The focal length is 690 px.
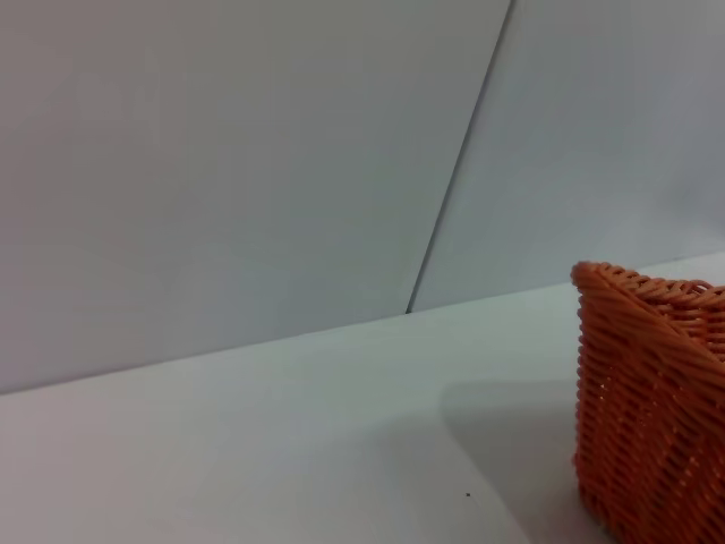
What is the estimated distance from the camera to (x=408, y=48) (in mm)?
320

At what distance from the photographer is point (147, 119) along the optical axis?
0.255 m

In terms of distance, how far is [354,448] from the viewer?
297 millimetres

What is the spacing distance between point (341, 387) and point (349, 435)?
38 millimetres

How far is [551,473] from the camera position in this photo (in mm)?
318

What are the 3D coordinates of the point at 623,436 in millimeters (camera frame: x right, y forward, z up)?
(102, 265, -62)

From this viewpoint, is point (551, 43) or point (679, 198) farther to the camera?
point (679, 198)

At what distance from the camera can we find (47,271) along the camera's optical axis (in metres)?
0.259

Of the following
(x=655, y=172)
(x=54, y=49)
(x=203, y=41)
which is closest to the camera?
(x=54, y=49)

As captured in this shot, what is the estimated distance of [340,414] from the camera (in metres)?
0.316

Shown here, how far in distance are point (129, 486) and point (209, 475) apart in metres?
0.029

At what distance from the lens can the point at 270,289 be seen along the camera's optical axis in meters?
0.339

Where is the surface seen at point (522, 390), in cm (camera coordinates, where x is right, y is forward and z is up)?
(9.2, 38.1, -6.3)

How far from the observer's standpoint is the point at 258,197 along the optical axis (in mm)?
306

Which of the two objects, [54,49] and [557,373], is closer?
[54,49]

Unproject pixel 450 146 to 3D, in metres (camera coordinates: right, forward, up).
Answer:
(0.052, 0.375, 0.070)

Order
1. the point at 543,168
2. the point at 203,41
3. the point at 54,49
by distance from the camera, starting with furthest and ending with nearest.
the point at 543,168 → the point at 203,41 → the point at 54,49

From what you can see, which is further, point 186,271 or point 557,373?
point 557,373

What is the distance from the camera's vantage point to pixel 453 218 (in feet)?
1.349

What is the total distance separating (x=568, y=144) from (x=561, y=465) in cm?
22.2

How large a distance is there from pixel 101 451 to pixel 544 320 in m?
0.317

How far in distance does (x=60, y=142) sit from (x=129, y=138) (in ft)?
0.080

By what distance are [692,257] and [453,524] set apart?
577 mm
